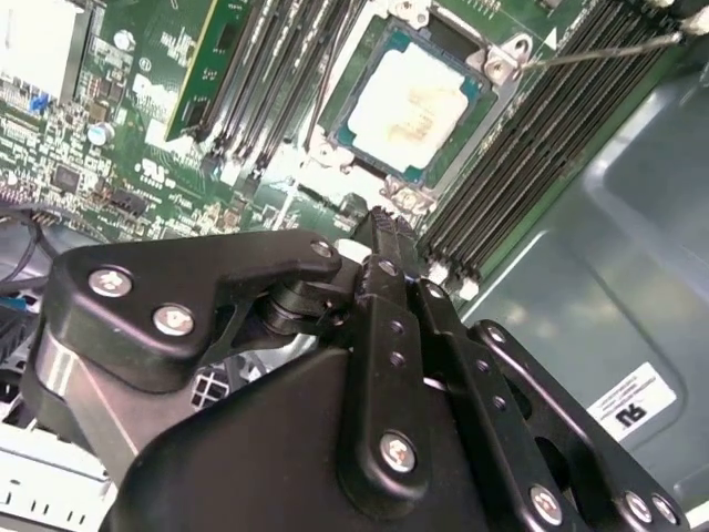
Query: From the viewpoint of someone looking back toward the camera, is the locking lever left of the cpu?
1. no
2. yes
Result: 2
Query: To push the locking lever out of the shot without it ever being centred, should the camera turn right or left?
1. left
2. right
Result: 1
